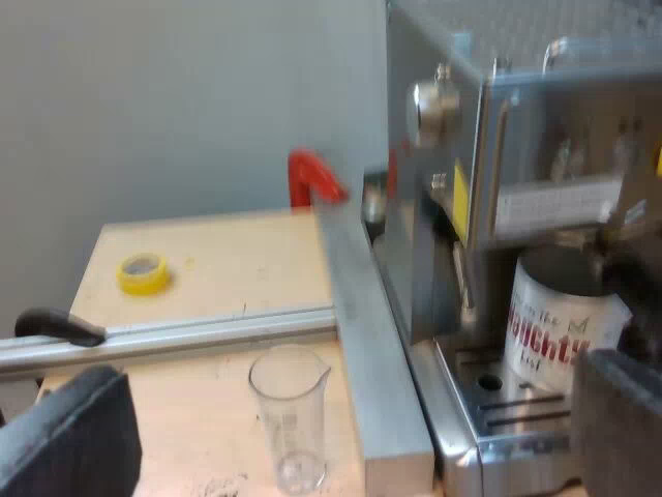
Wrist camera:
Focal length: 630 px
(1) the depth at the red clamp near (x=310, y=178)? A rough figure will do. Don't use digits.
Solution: Thirty-one inches.
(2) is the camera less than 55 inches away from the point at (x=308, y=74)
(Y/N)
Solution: Y.
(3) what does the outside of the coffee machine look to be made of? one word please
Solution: metal
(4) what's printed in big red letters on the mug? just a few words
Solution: the word "naughty"
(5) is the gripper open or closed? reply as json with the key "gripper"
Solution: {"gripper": "open"}
